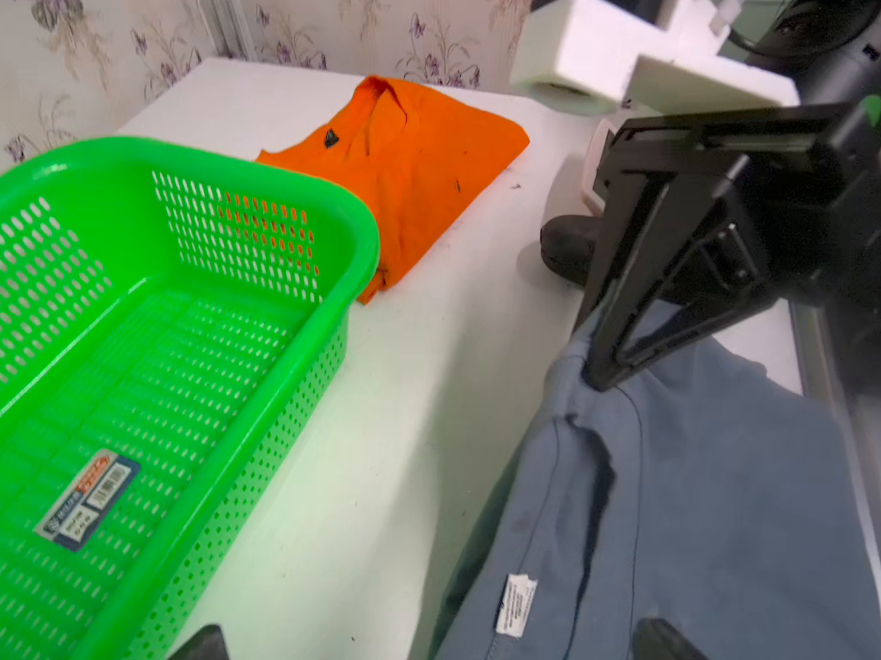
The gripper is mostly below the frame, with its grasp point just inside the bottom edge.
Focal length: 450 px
Gripper pointing at the orange t-shirt at (411, 149) with under 4 cm of offset from its axis? Answer in JSON.

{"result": false}

The green basket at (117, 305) is on the left or the right of the end effector? Answer in JSON.

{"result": "left"}

can u tell if the grey t-shirt at (674, 502) is left or right of gripper
Answer in JSON.

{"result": "right"}

Align with the sticker at (68, 524): left or right? Answer in JSON.

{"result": "left"}

Compute the distance along the gripper's forward axis from the finger tips to the sticker at (68, 524). (in centimetres) Answer in JSON.

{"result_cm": 14.2}

